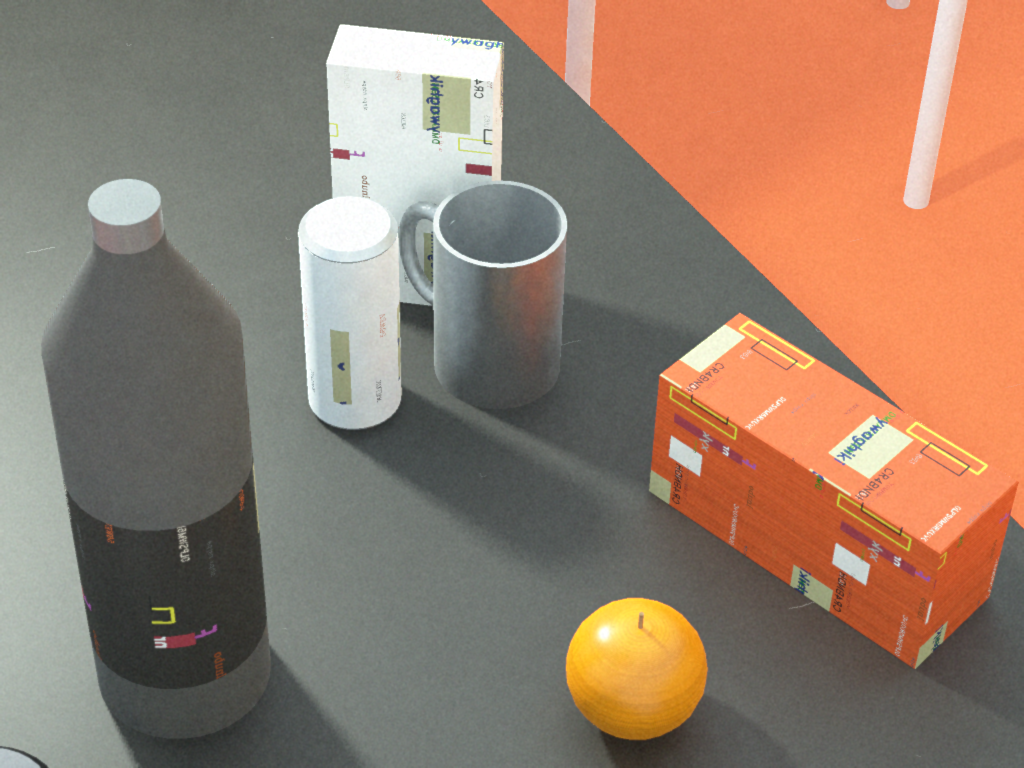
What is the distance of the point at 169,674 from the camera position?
109.8 centimetres

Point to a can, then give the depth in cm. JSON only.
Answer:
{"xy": [351, 311], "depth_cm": 122.1}

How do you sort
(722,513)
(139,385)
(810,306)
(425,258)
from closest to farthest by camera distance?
(139,385) → (722,513) → (425,258) → (810,306)

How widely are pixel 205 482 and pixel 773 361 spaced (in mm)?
339

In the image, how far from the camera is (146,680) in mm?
1103

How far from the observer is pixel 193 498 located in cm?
101.9

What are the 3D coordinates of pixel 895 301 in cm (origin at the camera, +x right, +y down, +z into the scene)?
(40.4, -8.7, 239.5)

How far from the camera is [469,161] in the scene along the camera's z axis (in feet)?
4.210

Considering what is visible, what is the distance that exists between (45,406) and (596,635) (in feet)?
1.238

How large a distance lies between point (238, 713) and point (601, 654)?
0.614 feet

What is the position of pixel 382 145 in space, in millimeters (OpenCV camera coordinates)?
(-73, -135, 1285)

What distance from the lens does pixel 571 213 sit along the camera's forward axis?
56.30 inches

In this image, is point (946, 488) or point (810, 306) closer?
point (946, 488)

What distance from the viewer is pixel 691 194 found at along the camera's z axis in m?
2.514

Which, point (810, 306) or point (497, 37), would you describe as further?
point (810, 306)

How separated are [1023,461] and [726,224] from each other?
17.42 inches

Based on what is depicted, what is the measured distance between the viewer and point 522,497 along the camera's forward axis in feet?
4.119

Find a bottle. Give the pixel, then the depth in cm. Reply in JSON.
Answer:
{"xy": [158, 475], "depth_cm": 100.1}

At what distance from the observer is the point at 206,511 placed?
1029 mm
